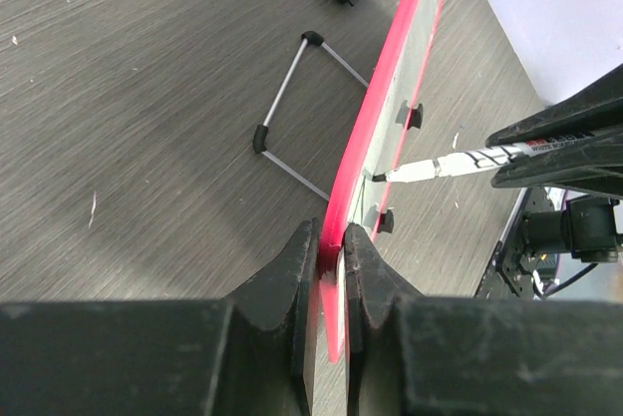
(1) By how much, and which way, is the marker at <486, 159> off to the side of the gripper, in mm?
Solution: It's 68 mm to the right.
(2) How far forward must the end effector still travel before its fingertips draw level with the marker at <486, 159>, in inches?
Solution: Approximately 1.7 in.
